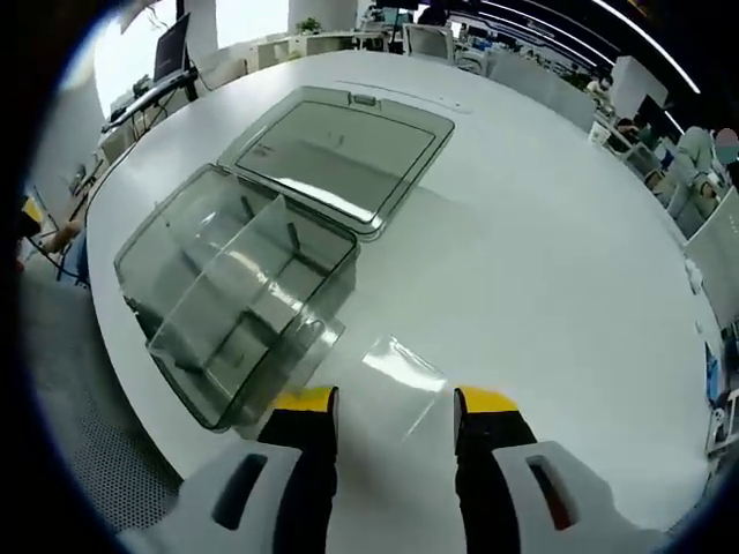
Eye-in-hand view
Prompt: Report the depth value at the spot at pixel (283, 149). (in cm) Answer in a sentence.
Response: The distance between the lens and the spot at pixel (283, 149) is 16.3 cm.

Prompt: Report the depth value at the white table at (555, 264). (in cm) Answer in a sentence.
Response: The distance between the lens and the white table at (555, 264) is 19.0 cm.

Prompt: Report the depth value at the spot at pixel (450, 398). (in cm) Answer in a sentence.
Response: The distance between the lens and the spot at pixel (450, 398) is 12.8 cm.

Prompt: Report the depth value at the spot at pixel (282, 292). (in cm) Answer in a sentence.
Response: The distance between the lens and the spot at pixel (282, 292) is 14.9 cm.

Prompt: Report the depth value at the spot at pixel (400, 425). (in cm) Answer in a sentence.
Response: The distance between the lens and the spot at pixel (400, 425) is 11.9 cm.

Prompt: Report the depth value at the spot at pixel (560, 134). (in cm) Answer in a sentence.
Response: The distance between the lens and the spot at pixel (560, 134) is 44.0 cm.

